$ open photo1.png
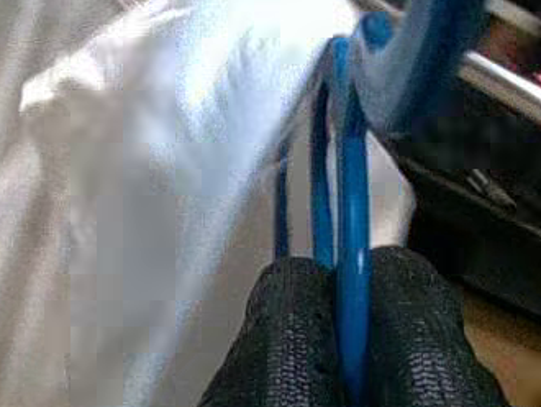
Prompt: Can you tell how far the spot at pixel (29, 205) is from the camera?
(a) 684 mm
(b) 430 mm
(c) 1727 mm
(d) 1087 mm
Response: (a) 684 mm

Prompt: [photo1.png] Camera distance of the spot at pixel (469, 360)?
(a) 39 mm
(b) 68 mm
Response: (b) 68 mm

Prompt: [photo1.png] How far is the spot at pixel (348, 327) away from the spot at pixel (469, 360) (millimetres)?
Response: 15 mm

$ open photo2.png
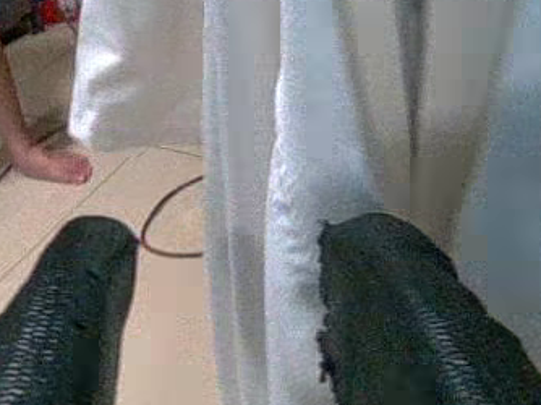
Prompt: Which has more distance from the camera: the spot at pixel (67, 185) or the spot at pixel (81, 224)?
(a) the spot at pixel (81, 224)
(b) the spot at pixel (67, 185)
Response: (b) the spot at pixel (67, 185)

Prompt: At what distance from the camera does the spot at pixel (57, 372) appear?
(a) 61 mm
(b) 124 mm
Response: (a) 61 mm

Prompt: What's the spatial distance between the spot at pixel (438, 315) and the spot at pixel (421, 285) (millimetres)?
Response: 5 mm

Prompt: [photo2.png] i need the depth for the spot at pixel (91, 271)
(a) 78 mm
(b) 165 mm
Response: (a) 78 mm

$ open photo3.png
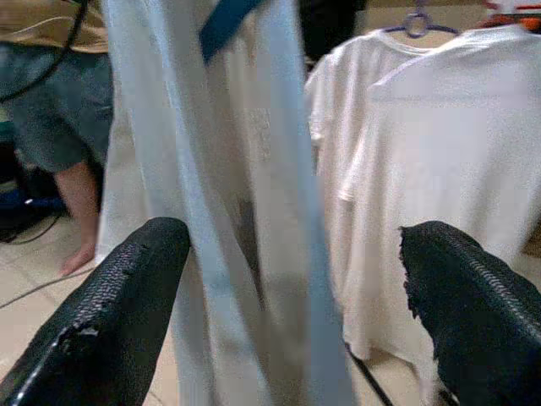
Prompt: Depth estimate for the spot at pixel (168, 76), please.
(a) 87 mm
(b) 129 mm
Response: (a) 87 mm

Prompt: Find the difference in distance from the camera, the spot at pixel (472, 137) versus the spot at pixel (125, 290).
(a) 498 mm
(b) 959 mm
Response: (a) 498 mm

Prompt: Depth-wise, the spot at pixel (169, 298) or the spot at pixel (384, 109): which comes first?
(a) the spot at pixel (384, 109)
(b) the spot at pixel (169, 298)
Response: (b) the spot at pixel (169, 298)

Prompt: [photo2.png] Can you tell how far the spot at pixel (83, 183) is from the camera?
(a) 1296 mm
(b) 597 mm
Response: (a) 1296 mm

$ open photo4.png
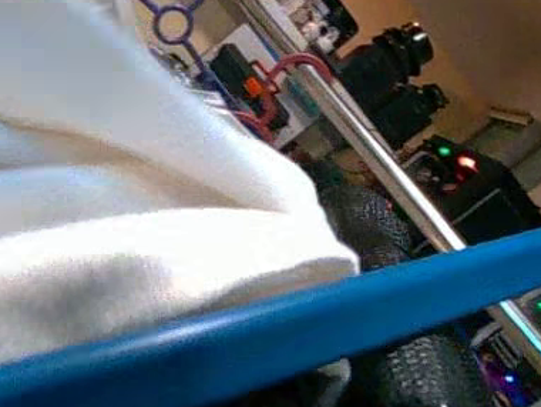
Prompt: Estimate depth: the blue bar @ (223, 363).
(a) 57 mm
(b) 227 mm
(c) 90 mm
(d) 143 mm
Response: (a) 57 mm

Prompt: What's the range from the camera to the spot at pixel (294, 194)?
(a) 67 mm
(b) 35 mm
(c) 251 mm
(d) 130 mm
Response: (a) 67 mm

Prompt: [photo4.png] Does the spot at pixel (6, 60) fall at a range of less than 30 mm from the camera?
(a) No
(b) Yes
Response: (a) No

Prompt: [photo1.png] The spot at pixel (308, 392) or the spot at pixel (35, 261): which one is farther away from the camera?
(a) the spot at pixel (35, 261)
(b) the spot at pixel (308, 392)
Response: (a) the spot at pixel (35, 261)

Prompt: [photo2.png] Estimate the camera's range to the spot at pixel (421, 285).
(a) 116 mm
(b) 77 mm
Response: (b) 77 mm

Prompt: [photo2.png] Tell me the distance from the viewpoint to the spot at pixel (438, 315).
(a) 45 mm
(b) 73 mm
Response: (b) 73 mm

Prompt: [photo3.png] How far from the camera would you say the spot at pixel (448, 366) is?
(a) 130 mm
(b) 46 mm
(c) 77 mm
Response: (c) 77 mm

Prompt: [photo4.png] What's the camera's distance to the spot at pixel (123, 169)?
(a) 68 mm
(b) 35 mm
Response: (a) 68 mm

